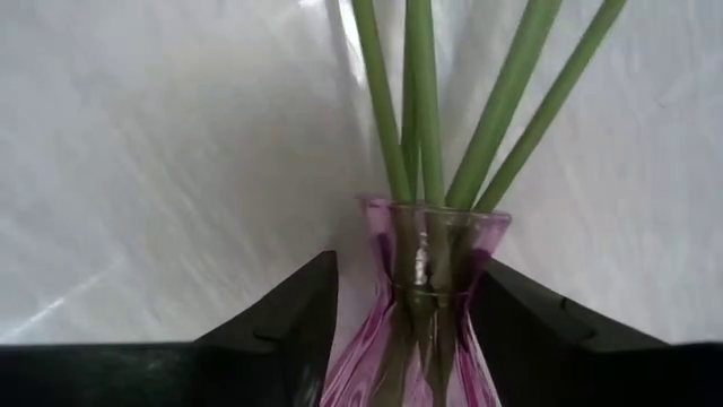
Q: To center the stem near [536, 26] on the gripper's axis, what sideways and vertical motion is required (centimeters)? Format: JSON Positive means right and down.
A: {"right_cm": 3.6, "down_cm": -6.7}
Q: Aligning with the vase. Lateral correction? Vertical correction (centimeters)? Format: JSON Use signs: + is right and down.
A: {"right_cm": 0.2, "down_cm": 2.0}
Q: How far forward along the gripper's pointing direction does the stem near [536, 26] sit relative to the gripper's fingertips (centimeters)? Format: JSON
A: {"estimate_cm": 1.4}
